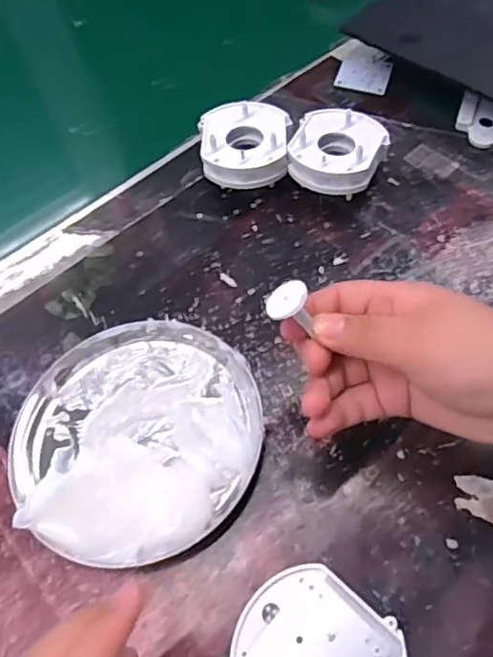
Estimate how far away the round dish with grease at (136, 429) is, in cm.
31.5
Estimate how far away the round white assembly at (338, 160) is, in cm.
42.0
